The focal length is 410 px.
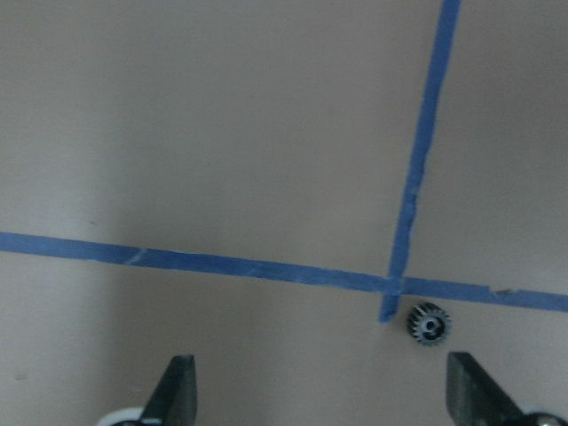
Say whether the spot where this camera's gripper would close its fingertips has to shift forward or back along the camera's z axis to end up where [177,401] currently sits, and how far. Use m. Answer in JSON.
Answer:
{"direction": "back", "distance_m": 0.038}

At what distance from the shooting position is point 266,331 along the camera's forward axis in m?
0.226

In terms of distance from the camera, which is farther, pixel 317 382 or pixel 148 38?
pixel 317 382

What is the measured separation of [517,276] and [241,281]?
154mm

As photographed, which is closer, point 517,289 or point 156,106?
point 156,106

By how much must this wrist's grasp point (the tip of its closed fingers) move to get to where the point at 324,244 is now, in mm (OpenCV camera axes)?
(8, -41, 63)

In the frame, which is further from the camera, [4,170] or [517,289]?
[517,289]

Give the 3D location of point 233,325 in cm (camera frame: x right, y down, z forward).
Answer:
(-2.9, 6.0, 22.5)

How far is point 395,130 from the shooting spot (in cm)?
21.9

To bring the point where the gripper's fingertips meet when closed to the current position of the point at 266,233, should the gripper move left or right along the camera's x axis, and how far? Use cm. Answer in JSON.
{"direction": "left", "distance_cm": 2.3}

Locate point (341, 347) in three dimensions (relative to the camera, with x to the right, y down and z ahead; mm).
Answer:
(31, 74, 229)

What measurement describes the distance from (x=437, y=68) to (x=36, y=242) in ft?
0.750

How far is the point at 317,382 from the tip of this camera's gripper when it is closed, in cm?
8.0

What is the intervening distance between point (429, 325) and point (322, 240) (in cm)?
7.6

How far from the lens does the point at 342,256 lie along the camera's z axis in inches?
8.82

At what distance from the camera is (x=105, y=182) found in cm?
21.4

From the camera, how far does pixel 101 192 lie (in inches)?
8.43

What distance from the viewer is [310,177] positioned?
21.9cm

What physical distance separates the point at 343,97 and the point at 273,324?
0.128m

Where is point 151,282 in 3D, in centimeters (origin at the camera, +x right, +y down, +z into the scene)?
(-7.2, 3.6, 22.0)

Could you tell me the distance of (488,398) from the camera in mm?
115

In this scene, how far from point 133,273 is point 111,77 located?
10.2 cm

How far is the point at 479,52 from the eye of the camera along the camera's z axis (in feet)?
0.711

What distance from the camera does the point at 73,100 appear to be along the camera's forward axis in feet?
0.685

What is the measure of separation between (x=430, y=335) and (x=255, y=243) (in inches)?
4.32
